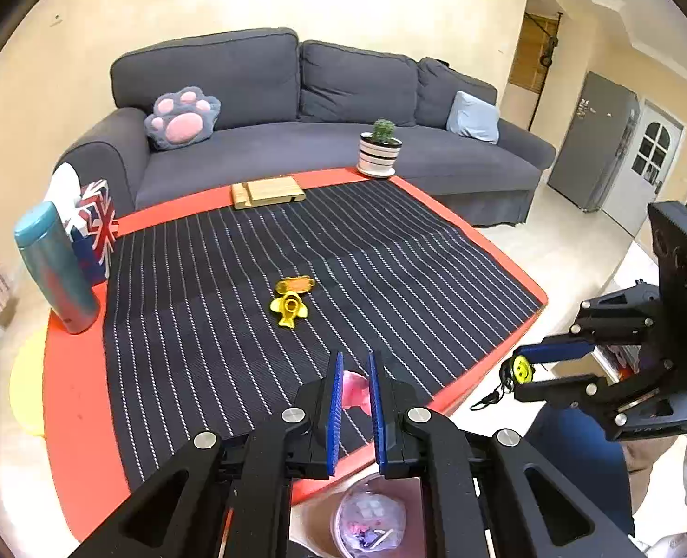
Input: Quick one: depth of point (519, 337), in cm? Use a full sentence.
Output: From where the picture was taken, point (519, 337) is about 32.8 cm away.
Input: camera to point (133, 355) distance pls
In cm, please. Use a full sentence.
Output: The distance between the lens and point (133, 355) is 24.0 cm.
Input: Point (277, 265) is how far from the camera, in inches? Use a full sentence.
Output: Point (277, 265) has a depth from the camera of 14.3 in.
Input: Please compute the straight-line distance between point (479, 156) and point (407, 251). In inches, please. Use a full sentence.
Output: The vector from point (479, 156) to point (407, 251) has a length of 40.8 in.
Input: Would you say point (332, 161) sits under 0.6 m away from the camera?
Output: no
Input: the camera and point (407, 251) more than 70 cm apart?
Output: no
